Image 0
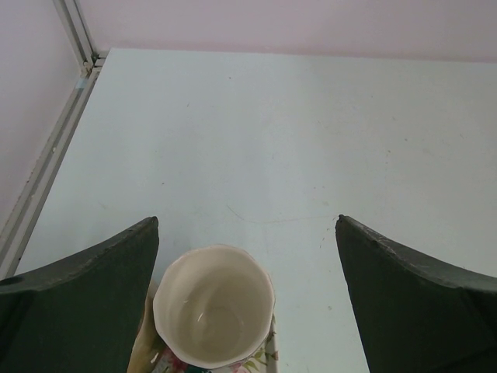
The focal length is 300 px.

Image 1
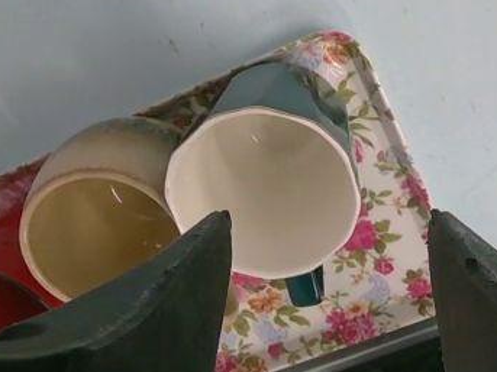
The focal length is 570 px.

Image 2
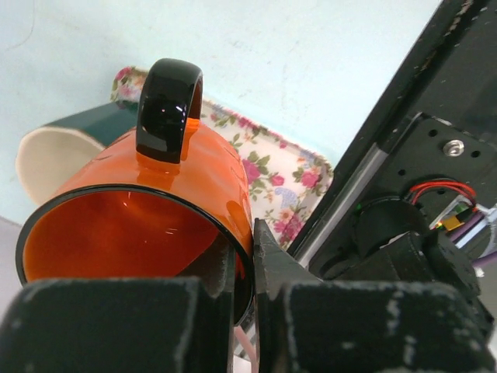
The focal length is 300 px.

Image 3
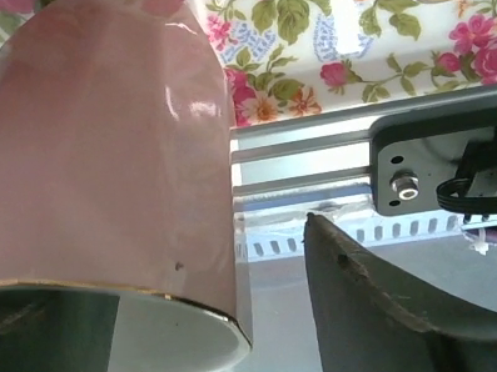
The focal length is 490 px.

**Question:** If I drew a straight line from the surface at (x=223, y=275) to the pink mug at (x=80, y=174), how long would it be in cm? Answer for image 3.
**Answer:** 3.7cm

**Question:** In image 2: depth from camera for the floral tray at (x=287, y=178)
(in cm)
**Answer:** 29.4cm

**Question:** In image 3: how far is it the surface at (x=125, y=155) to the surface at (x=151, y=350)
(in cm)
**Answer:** 6.3cm

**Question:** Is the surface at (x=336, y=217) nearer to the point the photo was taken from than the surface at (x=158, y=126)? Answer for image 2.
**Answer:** no

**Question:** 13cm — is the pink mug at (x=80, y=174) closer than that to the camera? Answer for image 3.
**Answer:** yes

